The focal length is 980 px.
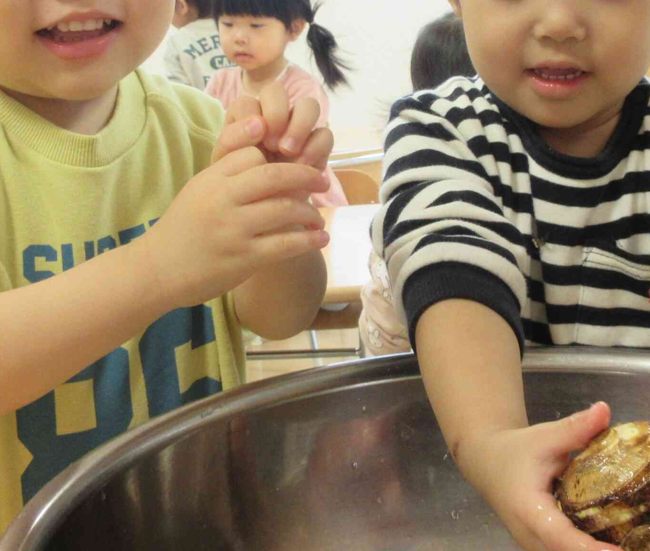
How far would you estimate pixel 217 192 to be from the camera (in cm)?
49

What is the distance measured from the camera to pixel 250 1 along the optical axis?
6.33ft

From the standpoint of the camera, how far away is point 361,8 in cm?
400

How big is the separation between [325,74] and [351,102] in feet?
5.62

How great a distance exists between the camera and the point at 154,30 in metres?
0.59

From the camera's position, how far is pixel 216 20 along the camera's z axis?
2.07 meters

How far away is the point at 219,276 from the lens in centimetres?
50

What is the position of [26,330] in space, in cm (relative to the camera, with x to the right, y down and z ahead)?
(-15, 3, 49)

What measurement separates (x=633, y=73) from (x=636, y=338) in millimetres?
175

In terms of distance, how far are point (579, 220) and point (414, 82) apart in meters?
0.95

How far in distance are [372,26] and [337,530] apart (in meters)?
3.67

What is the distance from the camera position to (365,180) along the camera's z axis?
5.76 ft

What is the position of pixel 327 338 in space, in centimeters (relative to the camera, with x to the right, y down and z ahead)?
(1, 14, 226)

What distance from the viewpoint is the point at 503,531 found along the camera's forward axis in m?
0.58

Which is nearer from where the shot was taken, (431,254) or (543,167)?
(431,254)

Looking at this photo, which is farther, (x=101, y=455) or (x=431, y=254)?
(x=431, y=254)

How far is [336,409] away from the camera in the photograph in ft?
1.75

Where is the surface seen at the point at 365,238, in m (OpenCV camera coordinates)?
(0.05, -0.05, 1.32)

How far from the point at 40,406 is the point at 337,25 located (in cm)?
357

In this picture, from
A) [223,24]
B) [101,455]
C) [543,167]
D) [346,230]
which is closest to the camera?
[101,455]

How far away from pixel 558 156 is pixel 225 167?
253 mm

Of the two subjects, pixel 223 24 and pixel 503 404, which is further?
pixel 223 24

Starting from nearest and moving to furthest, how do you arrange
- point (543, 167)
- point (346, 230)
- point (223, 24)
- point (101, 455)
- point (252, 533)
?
point (101, 455)
point (252, 533)
point (543, 167)
point (346, 230)
point (223, 24)
